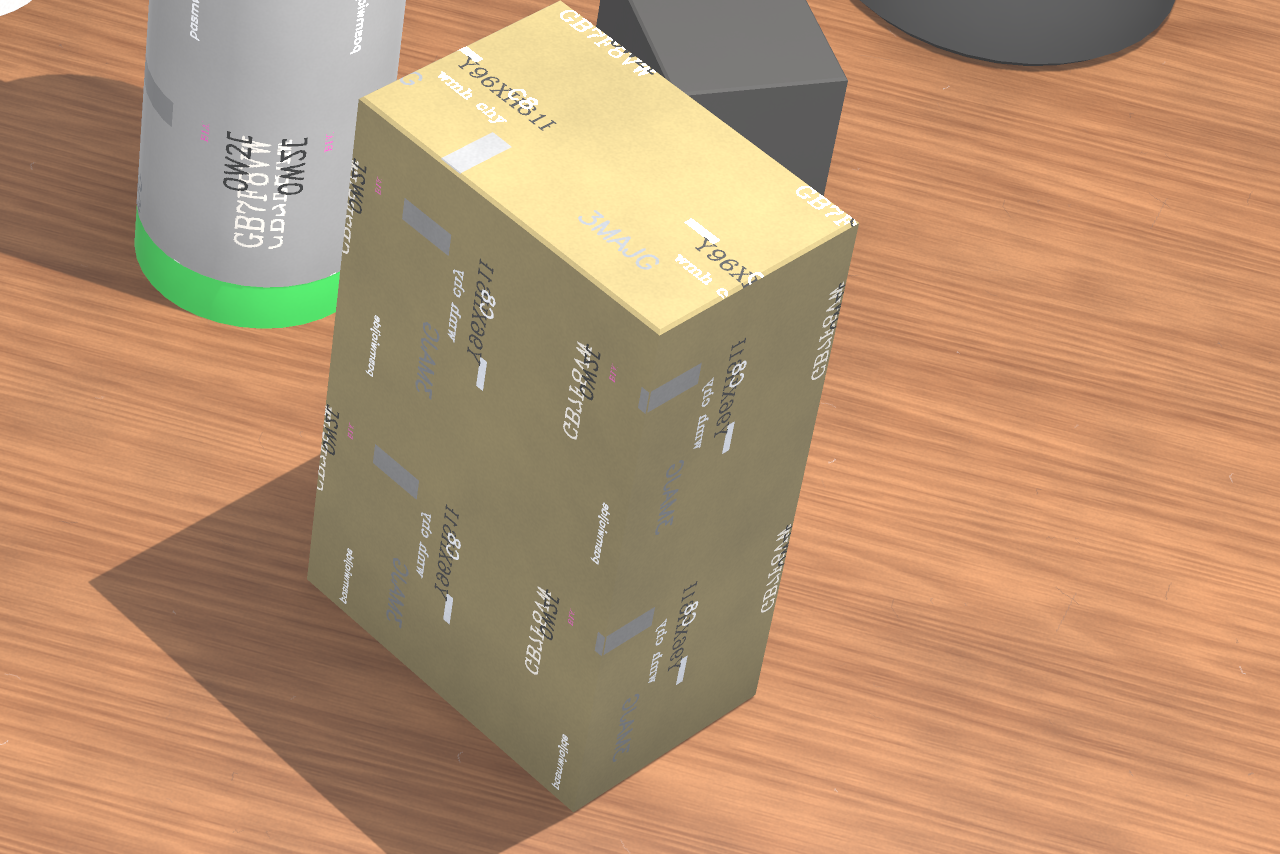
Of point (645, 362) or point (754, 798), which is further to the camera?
point (754, 798)

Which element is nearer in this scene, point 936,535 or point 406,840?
point 406,840

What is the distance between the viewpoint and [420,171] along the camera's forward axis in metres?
0.93

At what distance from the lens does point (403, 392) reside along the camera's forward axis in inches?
38.36

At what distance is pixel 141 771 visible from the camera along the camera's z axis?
99.0cm

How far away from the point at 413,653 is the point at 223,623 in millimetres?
49

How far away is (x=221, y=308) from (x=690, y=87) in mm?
139

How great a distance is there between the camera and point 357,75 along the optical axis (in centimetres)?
106.1

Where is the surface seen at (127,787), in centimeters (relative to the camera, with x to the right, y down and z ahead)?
(-12.3, 8.6, 98.6)

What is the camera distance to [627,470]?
0.92 m

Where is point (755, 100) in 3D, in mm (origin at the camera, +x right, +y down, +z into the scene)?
(31, -88, 1106)

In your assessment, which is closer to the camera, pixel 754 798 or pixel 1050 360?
pixel 754 798

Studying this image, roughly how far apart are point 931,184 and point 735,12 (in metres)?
0.10

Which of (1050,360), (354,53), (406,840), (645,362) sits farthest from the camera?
(1050,360)

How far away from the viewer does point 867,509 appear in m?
1.09

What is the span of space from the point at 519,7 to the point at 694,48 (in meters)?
0.13

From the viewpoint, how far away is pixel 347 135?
3.523ft

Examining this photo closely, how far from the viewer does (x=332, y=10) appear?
104.0cm

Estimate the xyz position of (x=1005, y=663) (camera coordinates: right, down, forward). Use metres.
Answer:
(0.094, 0.061, 1.055)

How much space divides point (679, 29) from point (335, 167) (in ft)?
0.35

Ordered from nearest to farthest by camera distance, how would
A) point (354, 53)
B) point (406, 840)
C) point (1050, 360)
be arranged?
point (406, 840), point (354, 53), point (1050, 360)

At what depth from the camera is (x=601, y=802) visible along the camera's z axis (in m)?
1.00

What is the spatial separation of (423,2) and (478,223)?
312 mm
